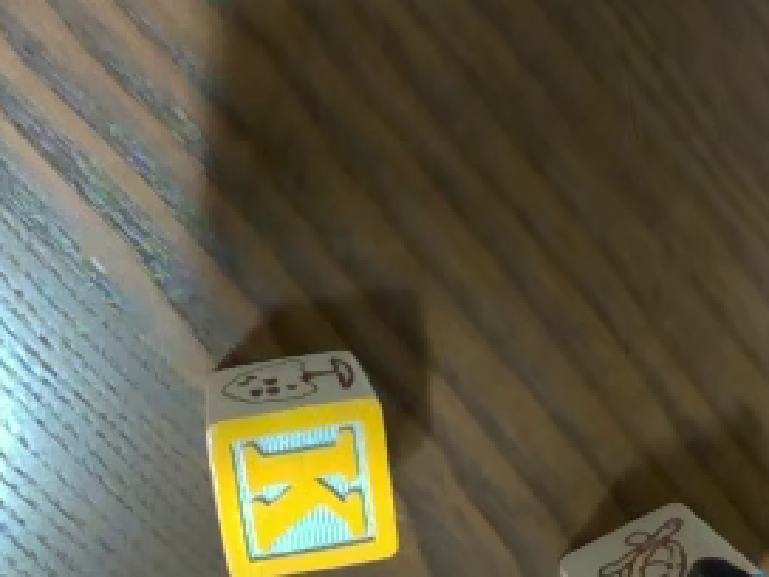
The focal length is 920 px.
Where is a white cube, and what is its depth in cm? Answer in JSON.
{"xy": [623, 572], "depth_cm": 18.3}
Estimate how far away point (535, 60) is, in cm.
17.3
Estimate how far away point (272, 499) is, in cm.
15.6
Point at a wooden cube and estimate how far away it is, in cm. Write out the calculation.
Position in the image: (298, 439)
Edges: (283, 361), (317, 571)
Size in pixels = √((317 − 283)² + (571 − 361)²) = 213 px
Real size ≈ 3.8 cm
Distance = focal length × real size / size in pixels = 920 × 3.8 / 213 = 16.4 cm
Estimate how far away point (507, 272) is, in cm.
18.2
